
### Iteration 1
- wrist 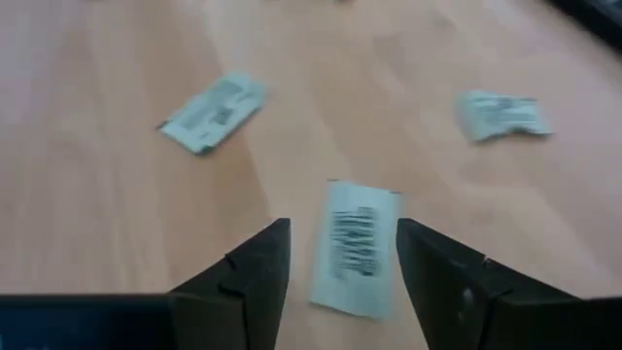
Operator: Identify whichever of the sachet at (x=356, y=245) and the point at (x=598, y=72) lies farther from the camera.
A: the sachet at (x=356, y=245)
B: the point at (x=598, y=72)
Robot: B: the point at (x=598, y=72)
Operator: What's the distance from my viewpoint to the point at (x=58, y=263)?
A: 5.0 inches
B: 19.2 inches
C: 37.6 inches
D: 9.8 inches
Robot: A: 5.0 inches
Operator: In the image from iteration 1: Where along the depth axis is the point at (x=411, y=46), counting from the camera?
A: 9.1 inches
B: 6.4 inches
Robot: A: 9.1 inches

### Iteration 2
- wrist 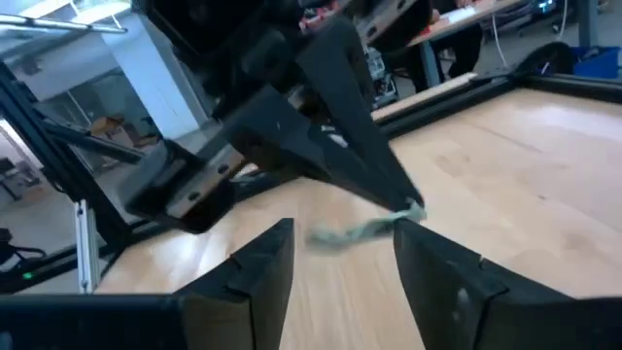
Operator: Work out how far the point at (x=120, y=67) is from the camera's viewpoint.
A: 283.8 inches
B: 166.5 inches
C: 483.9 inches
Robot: B: 166.5 inches
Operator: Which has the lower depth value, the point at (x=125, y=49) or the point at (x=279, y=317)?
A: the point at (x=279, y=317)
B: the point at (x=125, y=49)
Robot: A: the point at (x=279, y=317)
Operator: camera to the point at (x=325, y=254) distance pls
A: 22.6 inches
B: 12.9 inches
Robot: B: 12.9 inches
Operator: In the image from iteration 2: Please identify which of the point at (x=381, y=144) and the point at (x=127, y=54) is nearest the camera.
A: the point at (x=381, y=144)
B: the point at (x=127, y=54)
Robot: A: the point at (x=381, y=144)

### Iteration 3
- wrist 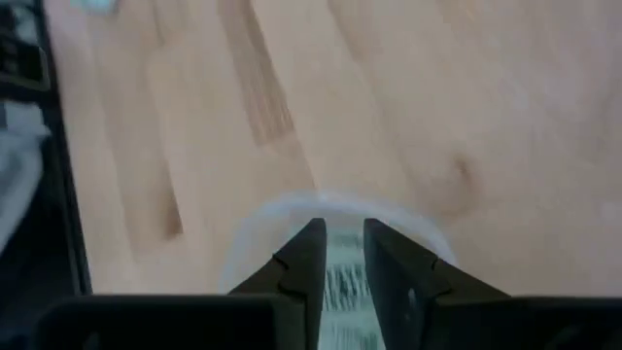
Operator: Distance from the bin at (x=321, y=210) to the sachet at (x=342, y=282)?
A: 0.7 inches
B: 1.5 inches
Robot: B: 1.5 inches
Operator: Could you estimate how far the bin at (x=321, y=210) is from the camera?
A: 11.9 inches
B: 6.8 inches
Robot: B: 6.8 inches
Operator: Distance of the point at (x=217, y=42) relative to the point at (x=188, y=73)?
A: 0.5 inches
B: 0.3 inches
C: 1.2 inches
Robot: C: 1.2 inches

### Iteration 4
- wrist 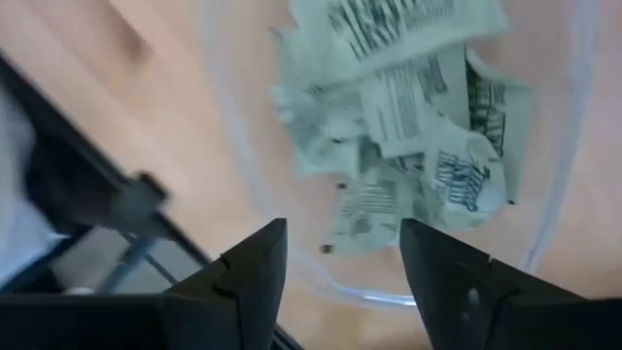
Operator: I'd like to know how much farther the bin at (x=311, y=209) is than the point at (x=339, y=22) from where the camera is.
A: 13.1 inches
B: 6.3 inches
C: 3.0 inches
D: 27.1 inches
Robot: C: 3.0 inches
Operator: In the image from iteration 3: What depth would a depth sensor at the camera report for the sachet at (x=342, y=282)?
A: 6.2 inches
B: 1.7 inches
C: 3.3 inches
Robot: A: 6.2 inches
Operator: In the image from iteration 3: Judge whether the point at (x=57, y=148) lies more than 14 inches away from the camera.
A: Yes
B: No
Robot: B: No
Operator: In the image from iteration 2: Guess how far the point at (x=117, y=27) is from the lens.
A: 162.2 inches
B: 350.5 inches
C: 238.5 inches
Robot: A: 162.2 inches
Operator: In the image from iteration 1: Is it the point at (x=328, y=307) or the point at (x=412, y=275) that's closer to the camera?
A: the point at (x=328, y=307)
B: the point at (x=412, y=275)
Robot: B: the point at (x=412, y=275)
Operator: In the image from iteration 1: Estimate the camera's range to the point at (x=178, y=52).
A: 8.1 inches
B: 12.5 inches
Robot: A: 8.1 inches
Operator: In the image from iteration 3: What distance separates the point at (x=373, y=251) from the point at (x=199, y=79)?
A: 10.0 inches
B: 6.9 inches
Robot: B: 6.9 inches
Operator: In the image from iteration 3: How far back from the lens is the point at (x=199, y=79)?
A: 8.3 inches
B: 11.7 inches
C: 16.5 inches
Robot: A: 8.3 inches
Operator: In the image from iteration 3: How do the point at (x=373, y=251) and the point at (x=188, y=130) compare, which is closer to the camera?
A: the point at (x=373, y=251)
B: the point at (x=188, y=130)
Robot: A: the point at (x=373, y=251)
